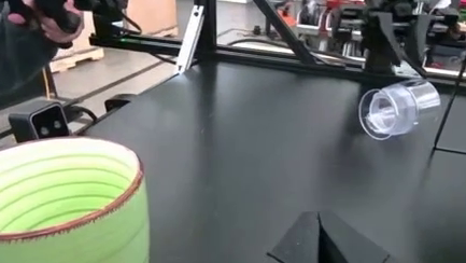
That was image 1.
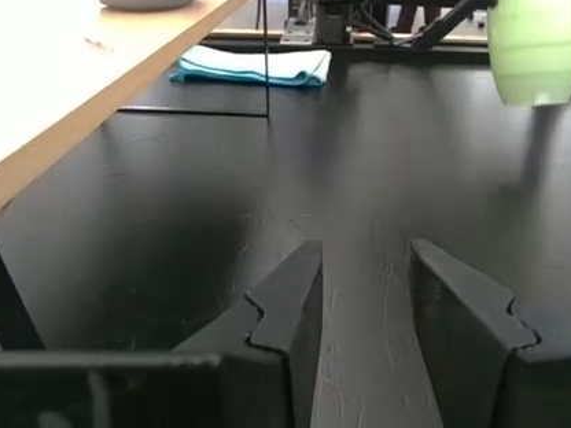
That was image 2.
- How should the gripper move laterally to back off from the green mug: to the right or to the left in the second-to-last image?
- right
